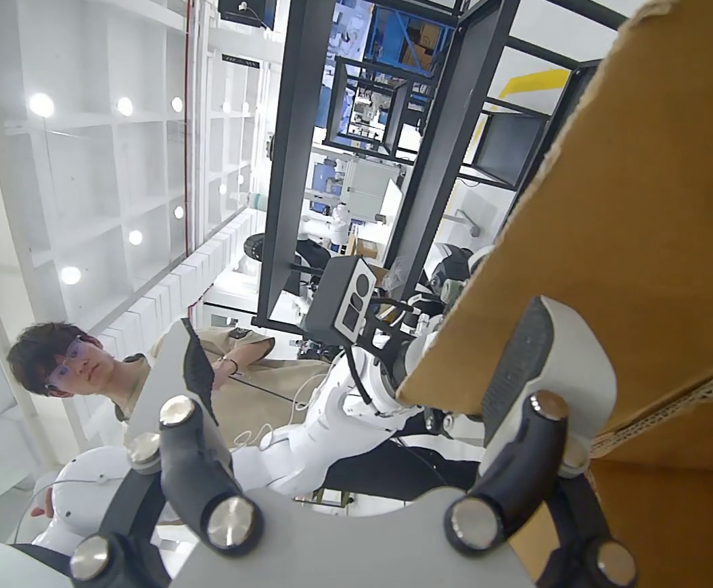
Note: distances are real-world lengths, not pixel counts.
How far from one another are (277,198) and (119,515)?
645 mm

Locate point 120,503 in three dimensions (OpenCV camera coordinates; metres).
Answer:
(-0.054, 0.047, 0.073)

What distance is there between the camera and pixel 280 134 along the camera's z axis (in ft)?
2.015

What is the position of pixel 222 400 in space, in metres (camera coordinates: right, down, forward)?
(-0.355, 0.285, 0.855)

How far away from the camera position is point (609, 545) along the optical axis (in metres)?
0.064

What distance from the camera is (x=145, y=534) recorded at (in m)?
0.073

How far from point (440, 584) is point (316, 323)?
0.192 meters

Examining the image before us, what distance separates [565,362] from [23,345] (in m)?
1.082

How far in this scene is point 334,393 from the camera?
15.62 inches

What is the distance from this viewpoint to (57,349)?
773 mm

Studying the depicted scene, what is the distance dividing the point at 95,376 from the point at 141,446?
0.976m

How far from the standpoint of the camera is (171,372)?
3.69 inches

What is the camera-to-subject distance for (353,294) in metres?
0.253

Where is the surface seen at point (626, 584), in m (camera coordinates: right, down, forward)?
(0.053, 0.057, 0.059)

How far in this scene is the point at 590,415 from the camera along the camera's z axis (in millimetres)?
75

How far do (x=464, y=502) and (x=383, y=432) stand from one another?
0.377 metres

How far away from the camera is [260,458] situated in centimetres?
56.6
